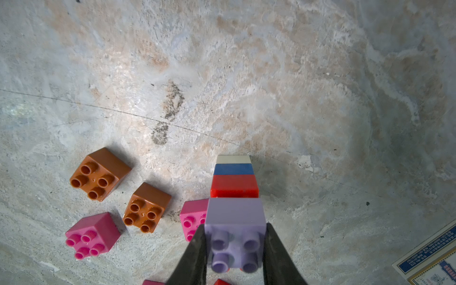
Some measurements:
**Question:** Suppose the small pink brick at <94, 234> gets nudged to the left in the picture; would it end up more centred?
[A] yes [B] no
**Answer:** [B]

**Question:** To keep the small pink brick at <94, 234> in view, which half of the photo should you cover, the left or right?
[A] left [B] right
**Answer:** [B]

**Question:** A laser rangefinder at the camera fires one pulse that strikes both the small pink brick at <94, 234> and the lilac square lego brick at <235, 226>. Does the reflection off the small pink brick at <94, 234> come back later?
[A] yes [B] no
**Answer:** [A]

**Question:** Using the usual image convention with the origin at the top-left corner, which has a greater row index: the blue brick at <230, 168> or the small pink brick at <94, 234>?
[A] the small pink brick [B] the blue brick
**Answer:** [A]

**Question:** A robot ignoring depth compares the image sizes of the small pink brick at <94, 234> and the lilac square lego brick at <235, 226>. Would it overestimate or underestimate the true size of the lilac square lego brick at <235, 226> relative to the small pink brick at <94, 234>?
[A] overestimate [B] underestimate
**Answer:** [A]

